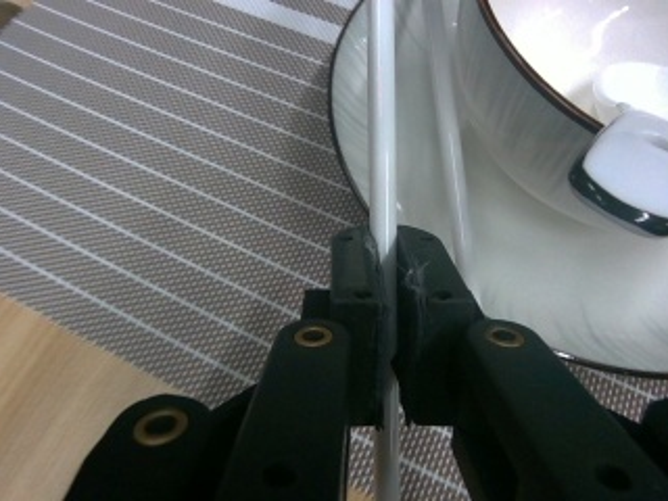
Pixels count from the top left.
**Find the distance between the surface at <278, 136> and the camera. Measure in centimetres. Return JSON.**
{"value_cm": 18.0}

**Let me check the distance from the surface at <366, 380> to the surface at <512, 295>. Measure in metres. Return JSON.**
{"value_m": 0.079}

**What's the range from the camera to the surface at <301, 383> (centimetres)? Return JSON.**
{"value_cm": 6.3}

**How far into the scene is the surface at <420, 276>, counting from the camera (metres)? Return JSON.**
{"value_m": 0.086}

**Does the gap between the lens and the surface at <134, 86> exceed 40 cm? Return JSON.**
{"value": false}

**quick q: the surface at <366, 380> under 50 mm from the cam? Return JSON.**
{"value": false}

